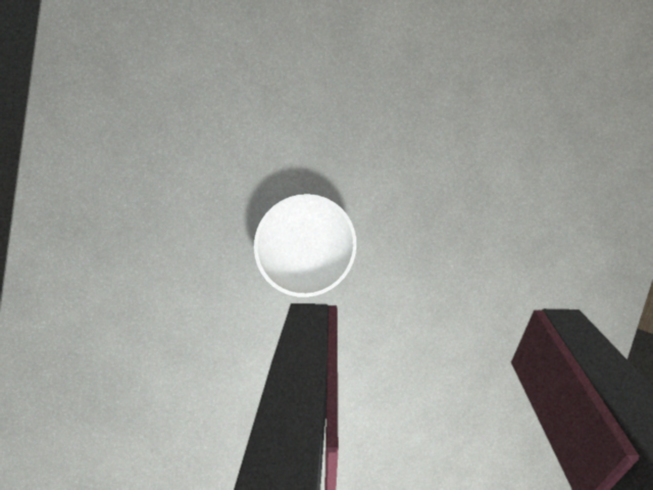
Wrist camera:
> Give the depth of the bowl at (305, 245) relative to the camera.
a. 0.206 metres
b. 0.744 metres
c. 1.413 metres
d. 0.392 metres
d
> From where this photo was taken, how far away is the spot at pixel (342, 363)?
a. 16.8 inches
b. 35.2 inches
a
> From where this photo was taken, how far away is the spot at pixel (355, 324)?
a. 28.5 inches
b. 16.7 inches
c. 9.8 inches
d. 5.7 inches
b
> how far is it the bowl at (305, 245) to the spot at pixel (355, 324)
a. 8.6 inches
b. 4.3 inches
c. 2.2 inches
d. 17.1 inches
b
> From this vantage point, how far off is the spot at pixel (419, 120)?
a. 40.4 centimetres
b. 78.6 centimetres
a
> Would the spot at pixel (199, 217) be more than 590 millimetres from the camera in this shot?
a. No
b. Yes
a
